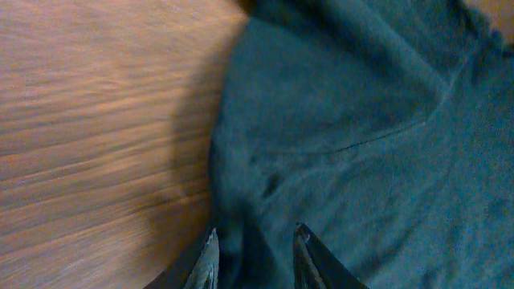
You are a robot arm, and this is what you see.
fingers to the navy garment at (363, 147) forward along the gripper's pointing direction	4.6 cm.
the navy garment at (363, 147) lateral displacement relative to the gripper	5.3 cm to the right.
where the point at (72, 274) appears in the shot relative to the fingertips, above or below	Below.
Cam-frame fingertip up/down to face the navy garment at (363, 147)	Up.
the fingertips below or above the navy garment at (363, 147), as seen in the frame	Below.
